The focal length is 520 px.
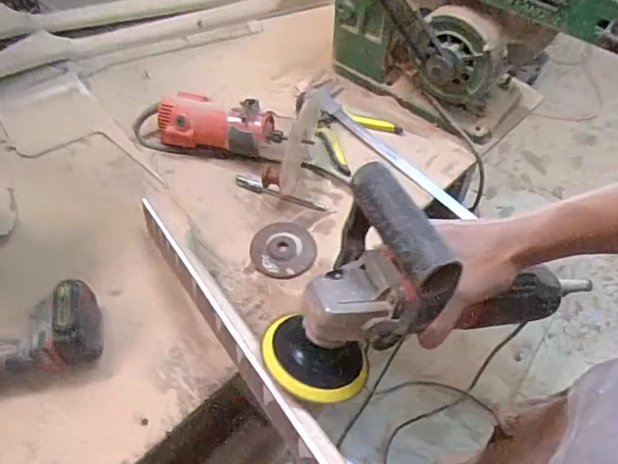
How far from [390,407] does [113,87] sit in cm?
95.5

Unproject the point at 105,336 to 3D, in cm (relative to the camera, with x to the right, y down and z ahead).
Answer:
(-24.8, 12.7, 62.7)

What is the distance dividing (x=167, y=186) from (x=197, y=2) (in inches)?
17.22

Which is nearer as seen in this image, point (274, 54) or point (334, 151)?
point (334, 151)

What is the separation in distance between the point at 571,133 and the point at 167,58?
1.463m

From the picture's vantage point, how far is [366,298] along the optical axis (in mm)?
400

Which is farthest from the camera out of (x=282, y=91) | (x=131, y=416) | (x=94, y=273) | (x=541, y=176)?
(x=541, y=176)

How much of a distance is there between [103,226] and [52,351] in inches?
8.80

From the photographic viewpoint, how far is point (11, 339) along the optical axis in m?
0.574

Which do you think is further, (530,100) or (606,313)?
(606,313)

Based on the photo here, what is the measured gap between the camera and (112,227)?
0.723 m

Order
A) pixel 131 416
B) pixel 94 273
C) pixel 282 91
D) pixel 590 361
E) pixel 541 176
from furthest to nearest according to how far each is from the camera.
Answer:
1. pixel 541 176
2. pixel 590 361
3. pixel 282 91
4. pixel 94 273
5. pixel 131 416

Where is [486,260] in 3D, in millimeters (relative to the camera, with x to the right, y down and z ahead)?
(139, 22, 404)

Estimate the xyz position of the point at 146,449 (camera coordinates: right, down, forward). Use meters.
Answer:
(-0.173, 0.231, 0.548)

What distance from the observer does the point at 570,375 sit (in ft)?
4.371

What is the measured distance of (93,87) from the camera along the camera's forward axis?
0.887 metres

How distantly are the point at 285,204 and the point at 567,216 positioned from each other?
0.416 meters

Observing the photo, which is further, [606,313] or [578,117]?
[578,117]

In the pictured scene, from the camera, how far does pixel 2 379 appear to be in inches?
22.44

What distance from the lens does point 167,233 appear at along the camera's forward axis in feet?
2.026

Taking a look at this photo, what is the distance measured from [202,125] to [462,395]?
3.068 ft

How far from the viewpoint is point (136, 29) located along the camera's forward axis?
3.146 feet

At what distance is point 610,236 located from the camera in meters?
0.392
